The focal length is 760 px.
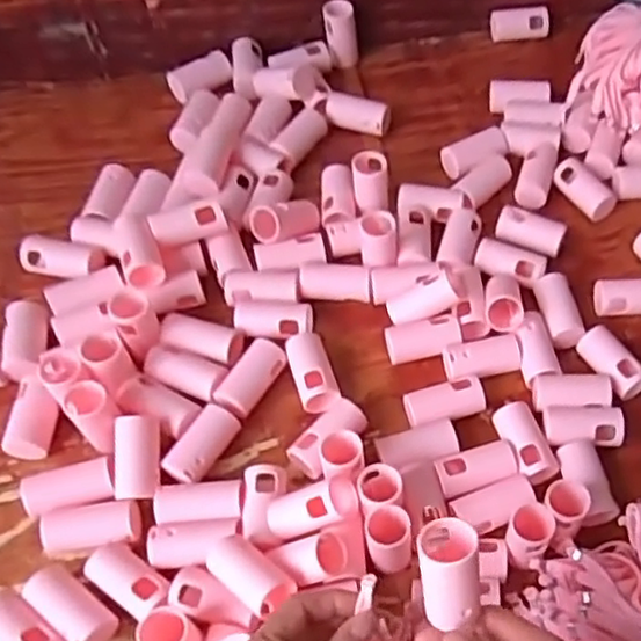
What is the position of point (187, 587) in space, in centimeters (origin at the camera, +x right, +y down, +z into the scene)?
(-9.1, 18.9, 54.2)

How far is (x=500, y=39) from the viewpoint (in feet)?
2.947

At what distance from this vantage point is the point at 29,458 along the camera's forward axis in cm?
63.5

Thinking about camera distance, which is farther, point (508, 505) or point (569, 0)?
point (569, 0)

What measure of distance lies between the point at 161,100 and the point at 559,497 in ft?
2.041

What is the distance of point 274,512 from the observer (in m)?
0.555

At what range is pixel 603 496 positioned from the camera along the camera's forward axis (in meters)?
0.547

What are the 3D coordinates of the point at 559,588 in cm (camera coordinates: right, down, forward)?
(16.3, 18.4, 48.6)

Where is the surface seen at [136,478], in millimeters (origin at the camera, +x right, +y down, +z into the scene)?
(-135, 121, 595)

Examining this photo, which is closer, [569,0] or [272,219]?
[272,219]

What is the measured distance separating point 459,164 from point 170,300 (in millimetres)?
312

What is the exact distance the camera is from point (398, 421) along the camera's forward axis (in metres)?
0.632

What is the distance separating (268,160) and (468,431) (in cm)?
34.3

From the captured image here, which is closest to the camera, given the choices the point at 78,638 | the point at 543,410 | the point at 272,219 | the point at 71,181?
the point at 78,638

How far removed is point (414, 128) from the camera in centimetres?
83.8

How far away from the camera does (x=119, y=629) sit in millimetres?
556

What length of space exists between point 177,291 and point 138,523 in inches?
8.19

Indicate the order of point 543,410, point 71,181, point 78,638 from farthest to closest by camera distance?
point 71,181 > point 543,410 > point 78,638

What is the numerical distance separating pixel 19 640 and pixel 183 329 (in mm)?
264

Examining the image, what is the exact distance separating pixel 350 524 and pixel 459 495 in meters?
0.089

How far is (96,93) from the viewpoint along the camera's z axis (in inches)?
36.18

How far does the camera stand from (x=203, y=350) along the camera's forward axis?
2.164 ft

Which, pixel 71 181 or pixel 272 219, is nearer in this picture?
pixel 272 219
